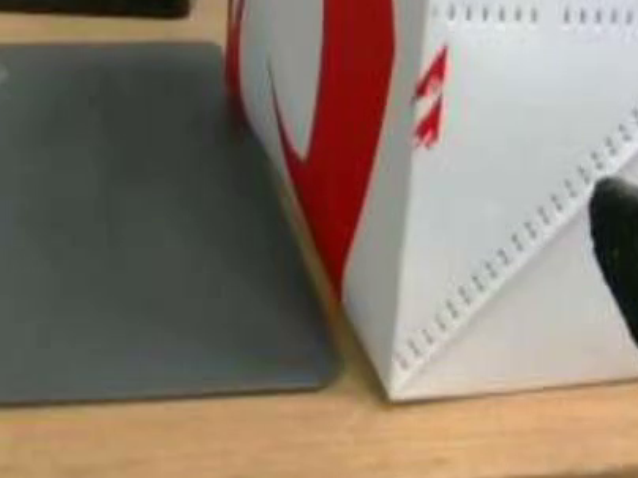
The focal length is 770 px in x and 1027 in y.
What is the distance between the camera and the spot at 236,256 (mm)?
=> 315
Camera-to-spot at 392,97 range (mm)?
=> 226
Given the spot at 149,13 and the spot at 521,242, return the one farther from the camera.
=> spot at 149,13
Work out how far the spot at 367,450 is from the spot at 149,13. (in mm)
=> 520
What's the front-to-back distance from the spot at 367,450 to the spot at 59,5, relative to the camera (mm)?
=> 441
Tell me the distance from the viewpoint to the spot at 329,240. (in mm)
=> 280
Taking depth into account, what's the distance between the spot at 329,240 and the spot at 392,97 (mm)?
=> 66
How far are the spot at 521,242 and the spot at 236,256 from each other (mm)?
=> 126
